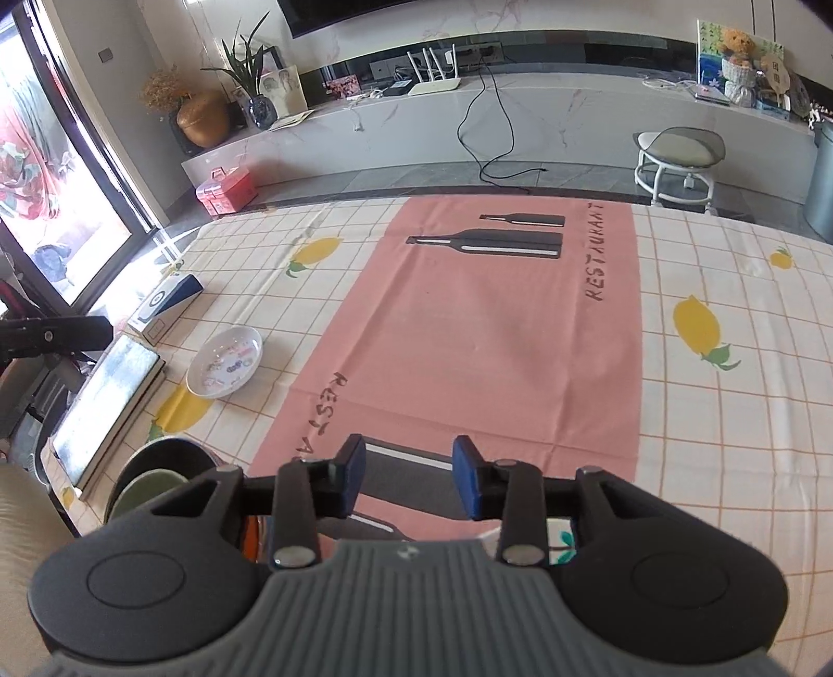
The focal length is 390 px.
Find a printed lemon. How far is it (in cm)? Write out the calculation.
Location: (322, 248)
Endpoints: (287, 269), (338, 237)
Size in the image = sqrt((338 - 287)**2 + (269 - 237)**2) = 60 px
Real size ~ 7.4 cm
Depth = focal length * real size / size in the image = 390 * 7.4 / 60 = 48.1 cm
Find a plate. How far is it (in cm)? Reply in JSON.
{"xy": [227, 360], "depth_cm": 37.7}
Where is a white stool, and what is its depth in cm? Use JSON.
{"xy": [683, 151], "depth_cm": 77.9}
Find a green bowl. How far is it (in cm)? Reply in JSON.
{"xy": [157, 480], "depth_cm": 19.4}
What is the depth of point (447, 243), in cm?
40.4
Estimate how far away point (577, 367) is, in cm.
27.3
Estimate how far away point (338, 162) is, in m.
1.539
